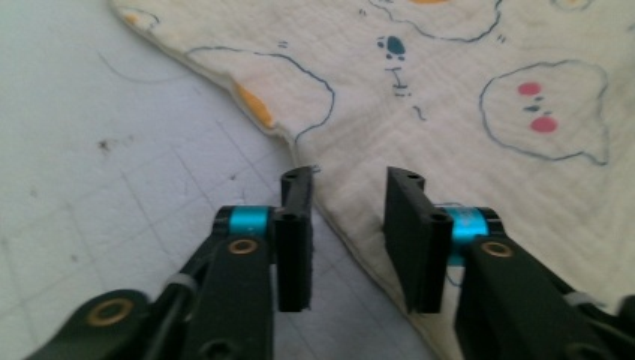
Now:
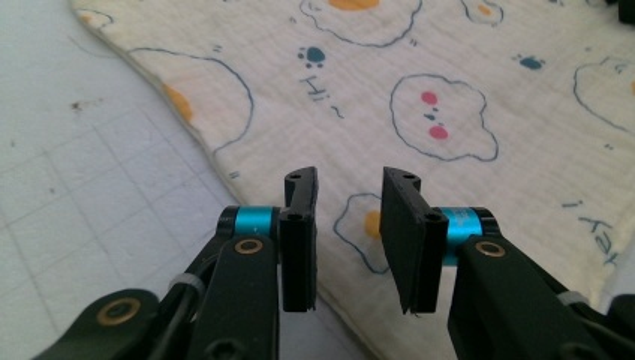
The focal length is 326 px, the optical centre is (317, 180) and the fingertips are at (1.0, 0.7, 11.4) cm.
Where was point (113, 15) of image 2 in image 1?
[158, 14]
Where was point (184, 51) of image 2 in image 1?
[247, 48]
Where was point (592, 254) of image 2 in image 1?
out of view
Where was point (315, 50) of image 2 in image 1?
[395, 40]
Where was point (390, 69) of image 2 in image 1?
[477, 69]
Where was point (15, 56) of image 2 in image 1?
[44, 77]
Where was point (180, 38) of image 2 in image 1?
[237, 32]
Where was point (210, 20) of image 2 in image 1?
[268, 10]
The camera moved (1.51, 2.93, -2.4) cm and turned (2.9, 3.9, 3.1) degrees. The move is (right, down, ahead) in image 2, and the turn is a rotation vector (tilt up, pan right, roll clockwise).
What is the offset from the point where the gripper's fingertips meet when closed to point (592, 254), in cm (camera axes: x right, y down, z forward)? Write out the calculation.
In image 1: out of view, so can't triangulate
Depth by eye ≈ 12.2 cm
Right of the camera = (x − centre x) × depth ÷ focal length = (592 − 317) × 12.2 ÷ 326 = 10.3 cm
Down from the camera = (y − centre y) × depth ÷ focal length = (254 − 180) × 12.2 ÷ 326 = 2.8 cm
From the fingertips = (right, down, depth) − fingertips = (10.3, 2.8, 12.2) − (1.0, 0.7, 11.4) = (9.3, 2.1, 0.8) cm
Between the fingers? no
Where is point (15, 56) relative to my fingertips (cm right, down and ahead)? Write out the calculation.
In image 1: (44, 77)
Lens distortion: small
Corrected for the turn = (44, 77) rotated by (-2.9, -3.9, -3.1) degrees = (3, 105)
Shift in y = 105 − 56 = 49 px
Pixels from centre = 105 − 180 = -75 px
Depth = (focal length × move down − pixels from centre × move ahead) ÷ shift = (326 × 2.93 − (-75) × (-2.4)) ÷ 49 = (955.18 − 180) ÷ 49 = 775.18 ÷ 49 = 15.8 cm
Right of the camera ≈ -14.8 cm
Down from the camera ≈ -6.0 cm
From the fingertips = (right, down, depth) − fingertips = (-14.8, -6.0, 15.8) − (1.0, 0.7, 11.4) = (-15.8, -6.7, 4.4) cm
Between the fingers? no
